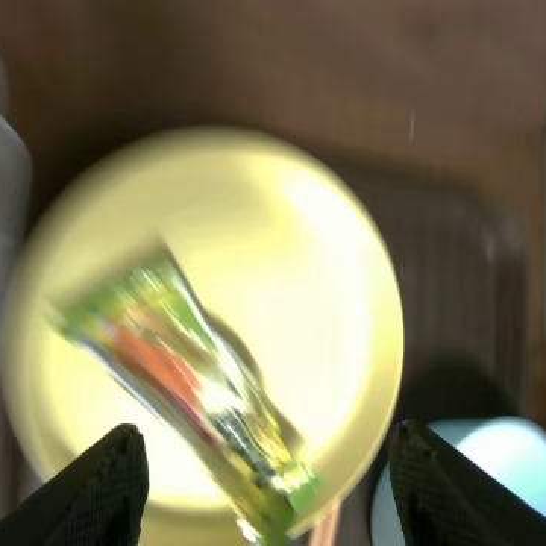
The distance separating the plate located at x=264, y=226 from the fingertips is 16 cm.
